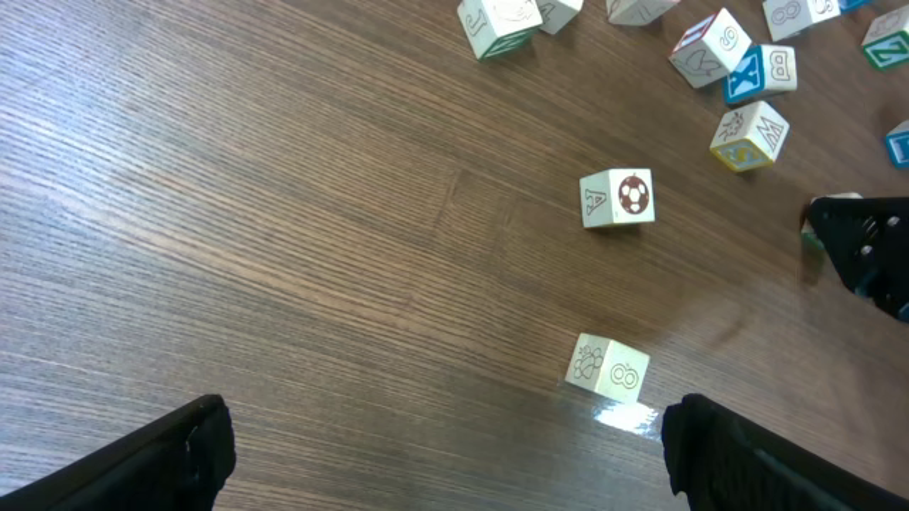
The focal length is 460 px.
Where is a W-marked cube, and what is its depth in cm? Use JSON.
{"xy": [753, 132], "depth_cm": 29.2}
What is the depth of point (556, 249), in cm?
27.4
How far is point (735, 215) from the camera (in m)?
0.324
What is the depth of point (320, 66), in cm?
23.3
